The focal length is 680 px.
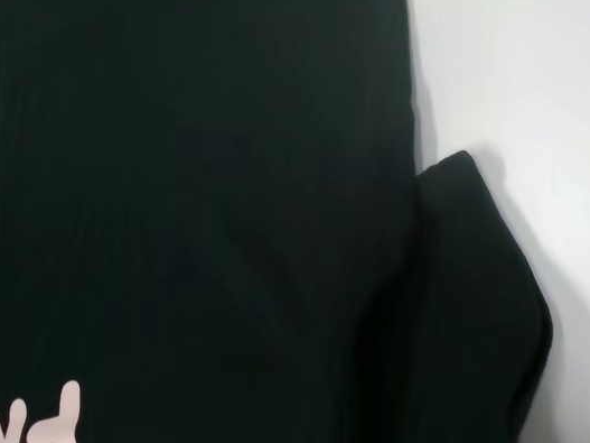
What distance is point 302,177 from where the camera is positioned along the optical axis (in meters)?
0.29

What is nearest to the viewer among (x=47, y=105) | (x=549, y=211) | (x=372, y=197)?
(x=549, y=211)

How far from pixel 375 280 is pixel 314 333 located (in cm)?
3.3

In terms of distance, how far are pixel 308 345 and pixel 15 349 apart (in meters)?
0.18

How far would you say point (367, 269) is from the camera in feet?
0.82

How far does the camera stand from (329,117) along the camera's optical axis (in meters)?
0.29

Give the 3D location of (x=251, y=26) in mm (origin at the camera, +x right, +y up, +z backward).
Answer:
(-22, 97, -338)

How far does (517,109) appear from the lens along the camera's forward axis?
25.0 centimetres

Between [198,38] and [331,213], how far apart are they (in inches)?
5.54

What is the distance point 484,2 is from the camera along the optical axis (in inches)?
10.68

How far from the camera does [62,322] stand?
1.144ft

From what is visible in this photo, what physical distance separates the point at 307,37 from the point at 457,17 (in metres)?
0.07

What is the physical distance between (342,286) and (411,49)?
10.6cm

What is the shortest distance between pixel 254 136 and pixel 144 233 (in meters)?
0.07

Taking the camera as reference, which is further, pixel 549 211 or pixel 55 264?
pixel 55 264

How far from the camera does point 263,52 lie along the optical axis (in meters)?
0.33

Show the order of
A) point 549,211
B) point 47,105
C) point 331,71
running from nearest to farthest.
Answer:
1. point 549,211
2. point 331,71
3. point 47,105

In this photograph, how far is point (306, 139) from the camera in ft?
0.97

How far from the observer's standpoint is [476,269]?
23.7 centimetres

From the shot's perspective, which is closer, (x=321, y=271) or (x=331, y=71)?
(x=321, y=271)

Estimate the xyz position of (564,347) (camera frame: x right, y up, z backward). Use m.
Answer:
(0.087, -0.040, -0.216)

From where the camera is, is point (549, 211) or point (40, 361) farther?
point (40, 361)

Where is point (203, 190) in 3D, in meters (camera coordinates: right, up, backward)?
(-0.043, 0.015, -0.323)
